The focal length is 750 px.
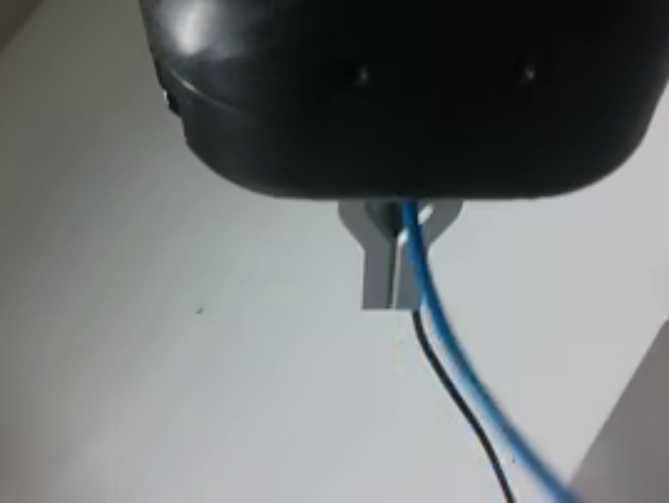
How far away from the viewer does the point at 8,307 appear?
5.381 feet

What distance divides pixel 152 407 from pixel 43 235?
0.587 m

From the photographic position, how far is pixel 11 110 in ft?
6.647

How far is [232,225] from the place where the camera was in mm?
1468

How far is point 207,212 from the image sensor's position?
1514 mm

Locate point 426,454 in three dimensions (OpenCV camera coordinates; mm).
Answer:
(133, 293, 1086)

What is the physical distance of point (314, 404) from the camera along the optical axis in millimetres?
1202

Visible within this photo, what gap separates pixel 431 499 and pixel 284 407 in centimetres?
29.1

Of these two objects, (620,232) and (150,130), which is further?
(150,130)

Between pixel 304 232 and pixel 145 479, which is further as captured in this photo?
pixel 304 232

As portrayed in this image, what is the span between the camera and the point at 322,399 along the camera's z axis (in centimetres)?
120.0

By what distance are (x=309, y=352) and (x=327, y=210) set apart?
275mm

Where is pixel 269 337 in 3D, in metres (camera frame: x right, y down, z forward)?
(-0.112, 0.148, 1.301)

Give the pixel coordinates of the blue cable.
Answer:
(453,342)

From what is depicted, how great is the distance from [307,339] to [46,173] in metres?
0.918

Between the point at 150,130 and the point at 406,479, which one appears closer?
the point at 406,479

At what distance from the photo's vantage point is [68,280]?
5.247ft

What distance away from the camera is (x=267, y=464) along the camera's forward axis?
1188mm
